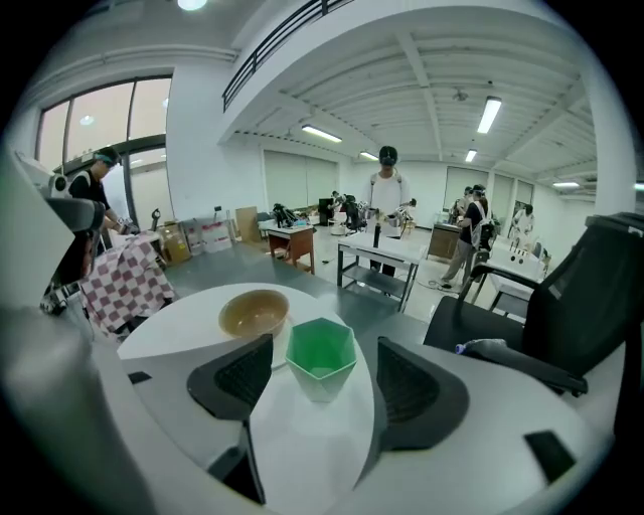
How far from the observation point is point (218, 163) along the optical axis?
273.4 centimetres

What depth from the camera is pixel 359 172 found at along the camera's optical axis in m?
5.61

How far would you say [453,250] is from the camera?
2.41 m

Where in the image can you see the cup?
(320, 357)

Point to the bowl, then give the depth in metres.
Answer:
(254, 312), 0.278 metres

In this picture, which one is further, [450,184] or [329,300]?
[450,184]

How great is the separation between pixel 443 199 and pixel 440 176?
796 mm

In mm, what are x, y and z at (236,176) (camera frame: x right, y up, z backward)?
(-2077, 2110, -3152)

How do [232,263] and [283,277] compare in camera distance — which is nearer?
[283,277]

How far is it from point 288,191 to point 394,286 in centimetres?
424.9

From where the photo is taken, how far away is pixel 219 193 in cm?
299.9

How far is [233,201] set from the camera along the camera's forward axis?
3306 mm

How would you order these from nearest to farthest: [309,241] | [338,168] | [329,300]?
[329,300], [309,241], [338,168]

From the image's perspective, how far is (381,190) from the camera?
138.7 centimetres

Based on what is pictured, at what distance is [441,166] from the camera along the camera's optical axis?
150.65 inches

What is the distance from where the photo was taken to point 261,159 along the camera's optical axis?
3.39 metres

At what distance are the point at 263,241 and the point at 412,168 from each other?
5505 mm

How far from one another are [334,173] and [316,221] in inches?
82.24

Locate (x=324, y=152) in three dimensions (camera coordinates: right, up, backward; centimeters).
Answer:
(7.7, 386.6, -465.5)
